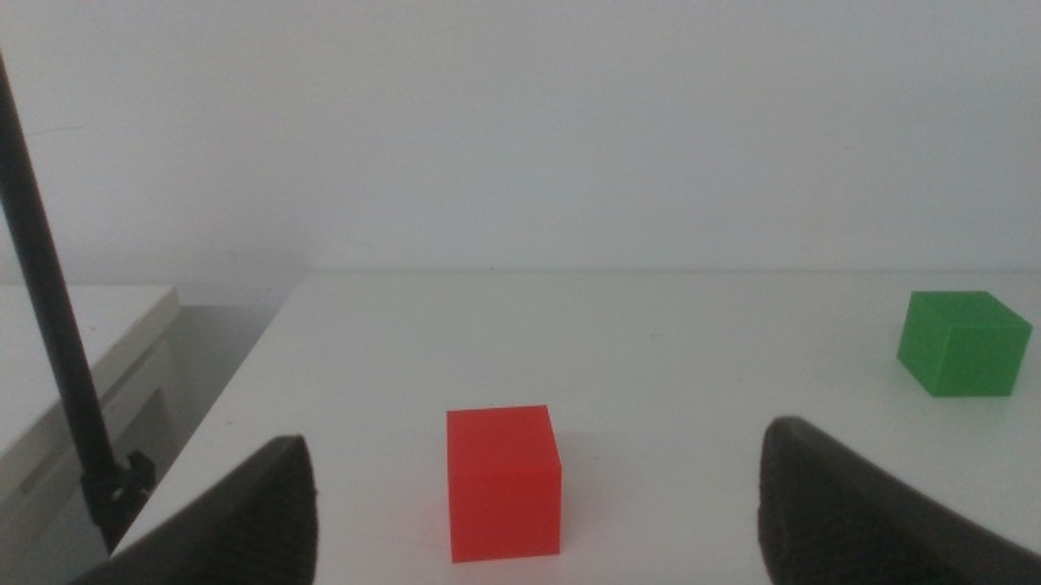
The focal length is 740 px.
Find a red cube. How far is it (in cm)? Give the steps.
Pixel: (506, 481)
Edge pixels: (447, 486), (562, 480)
Span in pixels = √((562 - 447)² + (486 - 480)²) = 115 px
Physical span ≈ 5.3 cm
Depth = focal length × physical span / span in pixels = 740 × 5.3 / 115 = 34.1 cm
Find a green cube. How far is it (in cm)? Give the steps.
Pixel: (963, 343)
Edge pixels: (964, 291), (964, 397)
Span in pixels = 397 - 291 = 106 px
Physical span ≈ 7.3 cm
Depth = focal length × physical span / span in pixels = 740 × 7.3 / 106 = 51.0 cm
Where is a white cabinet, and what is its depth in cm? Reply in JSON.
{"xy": [124, 325], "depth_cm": 58.4}
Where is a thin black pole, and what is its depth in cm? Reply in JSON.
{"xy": [49, 293], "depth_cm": 43.9}
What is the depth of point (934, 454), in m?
0.42
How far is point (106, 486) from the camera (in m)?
0.50
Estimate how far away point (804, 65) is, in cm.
58.6
